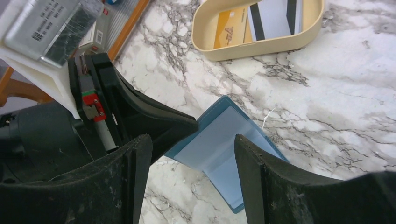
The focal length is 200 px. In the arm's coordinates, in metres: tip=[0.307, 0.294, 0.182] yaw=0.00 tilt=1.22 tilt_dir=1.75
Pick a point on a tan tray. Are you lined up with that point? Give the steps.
Tan tray: at (261, 47)
Spot straight below the gripper: (249, 157)
Gap right in the picture ≈ 0.040 m
Gap up in the picture ≈ 0.149 m
Picture right, in the arm's axes = (cos(yaw), sin(yaw)) = (cos(0.00), sin(0.00)) = (1.000, 0.000)
Picture up, in the arm's axes = (-sin(yaw), cos(yaw)) = (0.000, 1.000)
Move = gap right × picture right + gap up × picture up = 0.040 × (1.000, 0.000) + 0.149 × (0.000, 1.000) = (0.040, 0.149) m
Goal = tip + move = (0.307, 0.294) + (0.040, 0.149) = (0.347, 0.443) m
Length of the move = √(0.040² + 0.149²) = 0.154 m
Lined up (within 0.02 m)? 0.154 ≥ 0.02, so no
